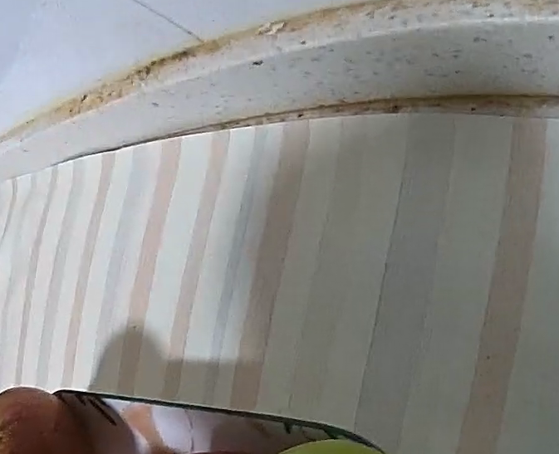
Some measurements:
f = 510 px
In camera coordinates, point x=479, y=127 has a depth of 16.6 cm.
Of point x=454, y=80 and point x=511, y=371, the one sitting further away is point x=454, y=80.
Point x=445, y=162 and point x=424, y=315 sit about 5.4 cm from each other.
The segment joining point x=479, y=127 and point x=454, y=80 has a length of 1.9 cm.
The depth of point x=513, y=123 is 15.9 cm.
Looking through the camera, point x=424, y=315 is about 16.0 cm away.
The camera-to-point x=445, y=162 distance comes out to 17.0 cm.
